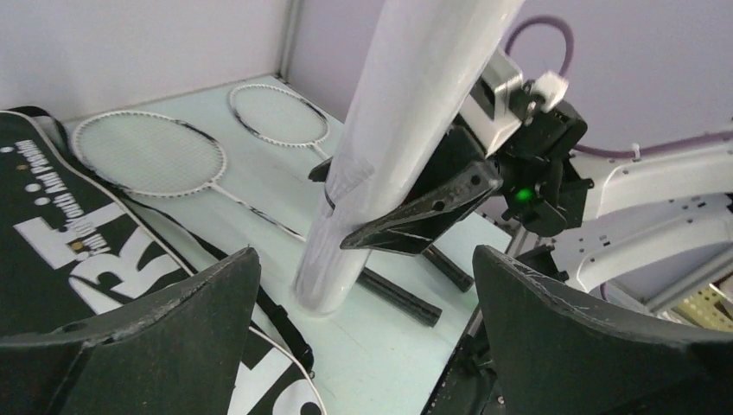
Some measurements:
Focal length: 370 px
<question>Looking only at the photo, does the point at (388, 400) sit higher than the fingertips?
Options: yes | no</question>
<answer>no</answer>
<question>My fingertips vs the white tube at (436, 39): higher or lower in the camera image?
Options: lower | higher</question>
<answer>lower</answer>
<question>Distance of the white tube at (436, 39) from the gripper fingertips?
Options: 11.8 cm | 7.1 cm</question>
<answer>11.8 cm</answer>
